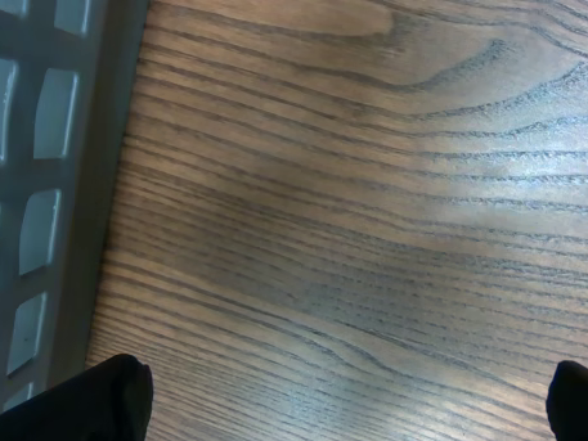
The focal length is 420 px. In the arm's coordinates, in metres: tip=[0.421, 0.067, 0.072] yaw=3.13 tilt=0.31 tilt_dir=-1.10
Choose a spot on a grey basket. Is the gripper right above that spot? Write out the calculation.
Grey basket: pixel (35, 57)
Going straight down, the gripper lands at: (371, 281)
Gap right in the picture ≈ -0.084 m
Gap up in the picture ≈ 0.075 m
Picture right, in the arm's axes = (cos(yaw), sin(yaw)) = (cos(3.13), sin(3.13)) = (-1.000, 0.012)
Picture up, in the arm's axes = (-sin(yaw), cos(yaw)) = (-0.012, -1.000)
Move = gap right · picture right + gap up · picture up = -0.084 · (-1.000, 0.012) + 0.075 · (-0.012, -1.000) = (0.083, -0.076) m
Target = tip + move = (0.421, 0.067) + (0.083, -0.076) = (0.504, -0.009) m
Length of the move = √(0.083² + (-0.076)²) = 0.113 m
Lined up (within 0.02 m)? 0.113 ≥ 0.02, so no
